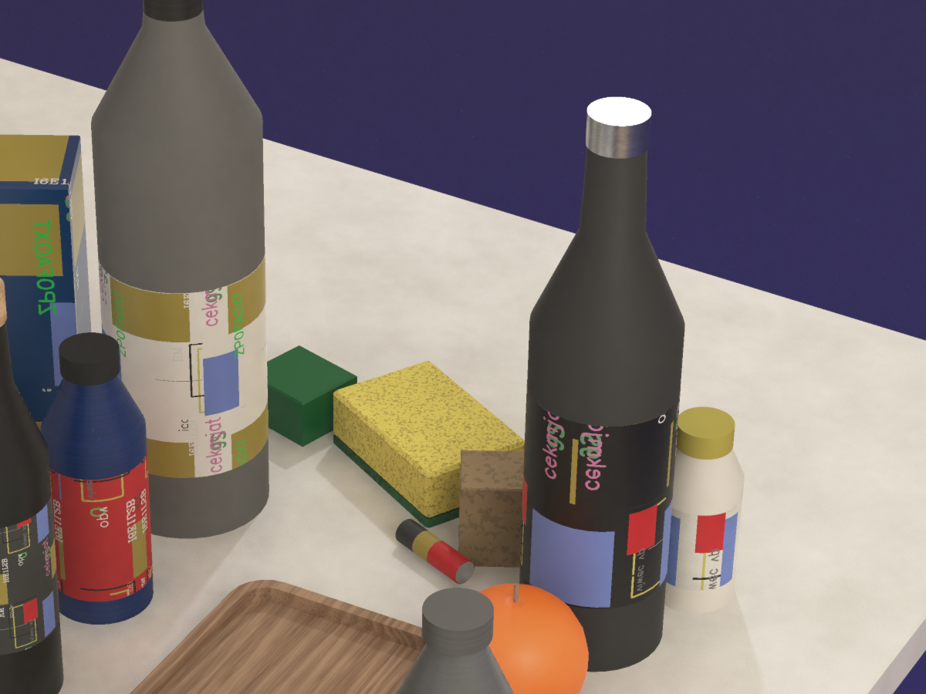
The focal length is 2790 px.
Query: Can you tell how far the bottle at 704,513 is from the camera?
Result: Approx. 1.44 metres
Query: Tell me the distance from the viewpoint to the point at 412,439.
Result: Approx. 1.54 metres
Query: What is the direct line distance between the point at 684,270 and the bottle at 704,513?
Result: Approx. 0.37 metres
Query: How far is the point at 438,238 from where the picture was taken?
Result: Approx. 1.81 metres
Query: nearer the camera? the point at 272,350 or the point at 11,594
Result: The point at 11,594
